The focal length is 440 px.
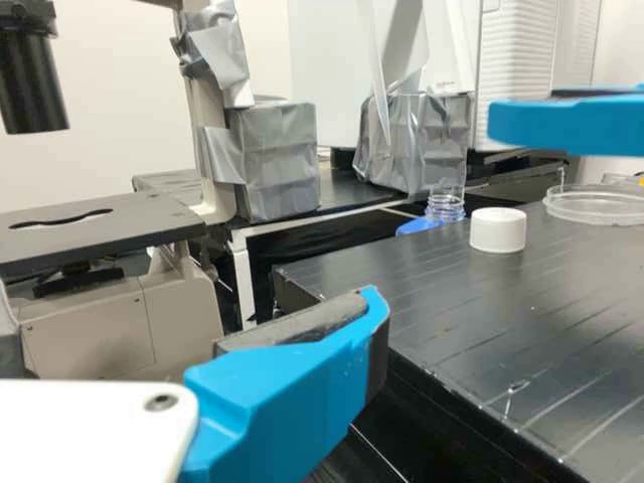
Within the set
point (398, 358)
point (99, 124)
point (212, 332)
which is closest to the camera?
point (398, 358)

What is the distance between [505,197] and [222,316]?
1.481ft

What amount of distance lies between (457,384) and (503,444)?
0.029 metres

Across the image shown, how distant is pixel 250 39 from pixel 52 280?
0.957 metres

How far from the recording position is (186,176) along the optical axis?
804 mm

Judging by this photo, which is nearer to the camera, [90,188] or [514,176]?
[514,176]

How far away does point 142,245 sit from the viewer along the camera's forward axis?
1.101ft

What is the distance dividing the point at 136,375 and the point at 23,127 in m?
0.220

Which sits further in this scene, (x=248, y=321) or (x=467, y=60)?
(x=467, y=60)

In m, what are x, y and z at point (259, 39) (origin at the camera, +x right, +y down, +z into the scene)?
(-0.165, -0.533, 1.164)

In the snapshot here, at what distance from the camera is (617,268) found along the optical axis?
0.971 feet

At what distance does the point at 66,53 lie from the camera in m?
0.936

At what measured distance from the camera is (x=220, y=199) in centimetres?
42.9

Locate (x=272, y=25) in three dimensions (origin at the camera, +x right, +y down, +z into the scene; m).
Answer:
(-0.132, -0.572, 1.169)

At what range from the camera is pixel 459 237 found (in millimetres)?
373

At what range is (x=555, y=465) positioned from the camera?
0.144m

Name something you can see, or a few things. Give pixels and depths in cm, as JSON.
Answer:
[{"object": "white cap", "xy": [499, 229], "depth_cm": 33.4}]

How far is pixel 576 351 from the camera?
8.04 inches
